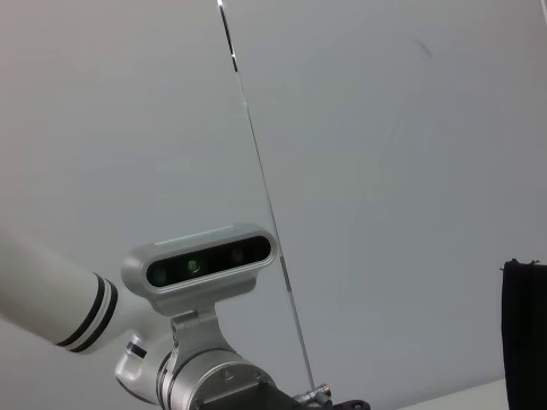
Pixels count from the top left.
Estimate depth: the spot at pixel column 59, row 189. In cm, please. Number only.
80.5
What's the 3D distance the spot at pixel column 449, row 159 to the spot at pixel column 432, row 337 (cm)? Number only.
21.8
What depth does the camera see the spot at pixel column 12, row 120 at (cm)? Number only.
80.2
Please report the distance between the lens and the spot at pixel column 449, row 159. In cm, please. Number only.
83.0
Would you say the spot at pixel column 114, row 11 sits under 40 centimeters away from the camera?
No.
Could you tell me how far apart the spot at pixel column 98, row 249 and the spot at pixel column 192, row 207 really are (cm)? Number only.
11.7
